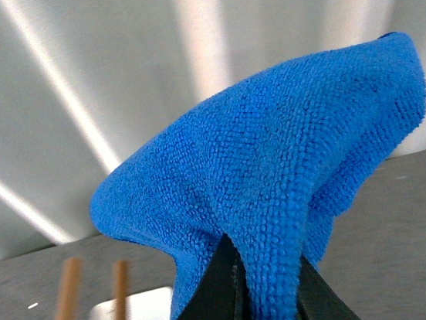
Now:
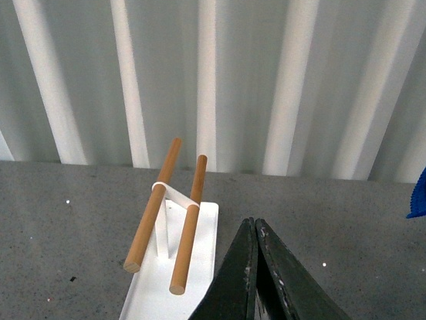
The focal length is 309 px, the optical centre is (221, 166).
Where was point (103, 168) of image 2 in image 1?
[25, 261]
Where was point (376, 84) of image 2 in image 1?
hidden
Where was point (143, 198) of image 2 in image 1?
[82, 304]
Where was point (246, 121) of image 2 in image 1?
hidden
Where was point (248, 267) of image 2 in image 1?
on the gripper
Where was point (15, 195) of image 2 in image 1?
out of view
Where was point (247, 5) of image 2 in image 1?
[110, 8]
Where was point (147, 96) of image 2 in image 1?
[26, 178]
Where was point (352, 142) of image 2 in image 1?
hidden
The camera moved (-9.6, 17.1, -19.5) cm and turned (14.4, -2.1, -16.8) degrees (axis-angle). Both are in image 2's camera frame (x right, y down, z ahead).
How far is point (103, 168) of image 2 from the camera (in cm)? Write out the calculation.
In image 1: (25, 261)
Lens distortion: small
With the camera's turn undone = (25, 261) rotated by (-14.4, 2.1, 16.8) degrees = (-8, 283)
Parallax in y = 283 − 168 = 115 px
Pixels from centre = 283 − 166 = 117 px
Depth = (focal length × move down − pixels from centre × move ahead) / parallax = (309 × 17.1 − 117 × (-19.5)) / 115 = (5283.9 − (-2281.5)) / 115 = 7565.4 / 115 = 65.8 cm
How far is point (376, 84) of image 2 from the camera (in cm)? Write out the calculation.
In image 1: hidden, so can't triangulate
Estimated depth ≈ 55.2 cm
